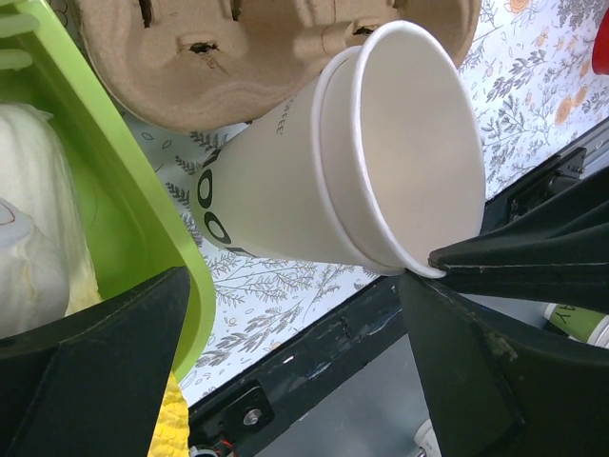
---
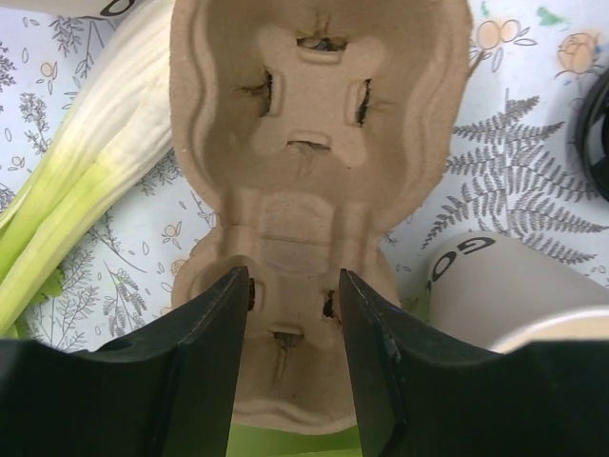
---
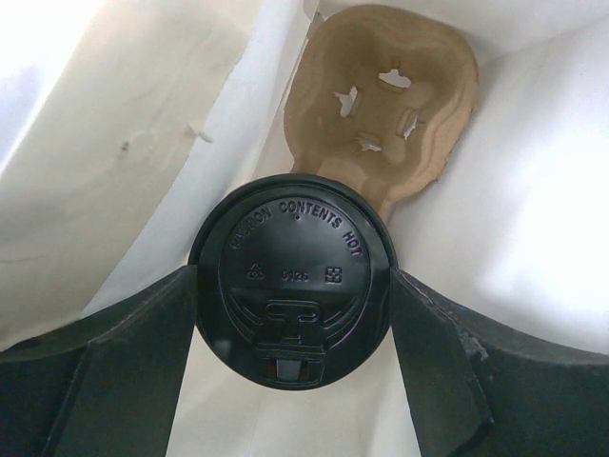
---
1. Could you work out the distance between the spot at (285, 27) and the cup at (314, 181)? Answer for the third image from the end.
10.4 centimetres
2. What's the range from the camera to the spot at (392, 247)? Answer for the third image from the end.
11.1 centimetres
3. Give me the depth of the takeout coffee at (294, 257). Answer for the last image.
14.3 centimetres
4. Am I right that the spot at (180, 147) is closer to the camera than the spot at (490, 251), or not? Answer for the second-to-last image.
Yes
